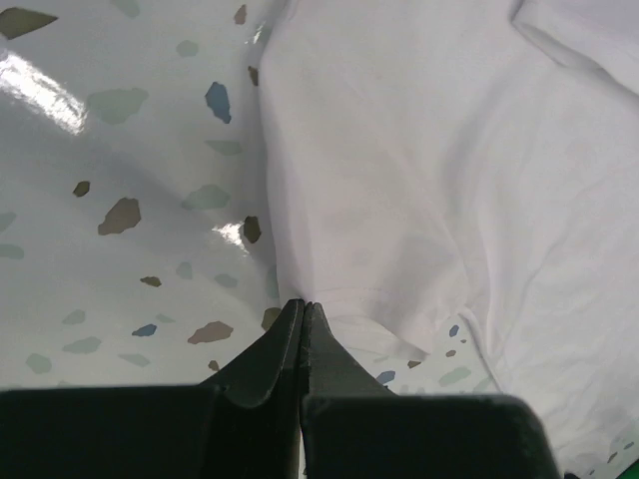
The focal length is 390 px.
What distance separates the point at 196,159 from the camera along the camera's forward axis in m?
0.162

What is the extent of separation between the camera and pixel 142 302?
0.181 meters

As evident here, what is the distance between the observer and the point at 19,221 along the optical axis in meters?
0.150

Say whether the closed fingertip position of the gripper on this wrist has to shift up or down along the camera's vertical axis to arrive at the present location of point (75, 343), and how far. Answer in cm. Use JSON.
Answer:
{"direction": "down", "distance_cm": 2.2}

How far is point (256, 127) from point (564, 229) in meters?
0.216

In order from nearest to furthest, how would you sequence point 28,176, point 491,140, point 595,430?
point 28,176, point 491,140, point 595,430

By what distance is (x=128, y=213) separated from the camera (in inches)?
6.37

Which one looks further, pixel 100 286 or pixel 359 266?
pixel 359 266

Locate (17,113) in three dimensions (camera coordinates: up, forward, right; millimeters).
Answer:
(45, 135, -108)

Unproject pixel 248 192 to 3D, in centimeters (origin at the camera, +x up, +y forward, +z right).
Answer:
(2.3, 17.5, -3.5)

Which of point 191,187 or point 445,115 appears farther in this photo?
point 445,115

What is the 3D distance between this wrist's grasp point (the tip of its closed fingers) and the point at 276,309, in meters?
0.064

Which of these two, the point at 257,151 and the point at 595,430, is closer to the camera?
the point at 257,151

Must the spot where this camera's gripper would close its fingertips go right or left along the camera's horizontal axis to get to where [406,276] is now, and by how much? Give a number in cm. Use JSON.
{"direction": "right", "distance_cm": 5.5}

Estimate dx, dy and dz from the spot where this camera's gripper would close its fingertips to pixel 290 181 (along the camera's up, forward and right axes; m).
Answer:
(0.053, 0.031, -0.008)

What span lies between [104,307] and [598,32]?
0.281 meters

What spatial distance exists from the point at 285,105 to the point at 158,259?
0.291 feet

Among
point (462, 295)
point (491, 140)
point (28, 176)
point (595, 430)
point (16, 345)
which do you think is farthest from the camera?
point (595, 430)

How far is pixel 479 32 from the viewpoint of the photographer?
0.587ft

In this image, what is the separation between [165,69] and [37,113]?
47 mm

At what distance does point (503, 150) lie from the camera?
0.698ft

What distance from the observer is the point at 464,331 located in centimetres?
27.0

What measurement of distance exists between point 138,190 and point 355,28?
0.368ft

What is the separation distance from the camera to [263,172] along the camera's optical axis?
17.4 centimetres

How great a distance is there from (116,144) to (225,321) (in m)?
0.099

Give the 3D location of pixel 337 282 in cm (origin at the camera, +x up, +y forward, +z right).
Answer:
(-2.2, 21.3, 0.7)

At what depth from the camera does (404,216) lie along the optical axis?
209 mm
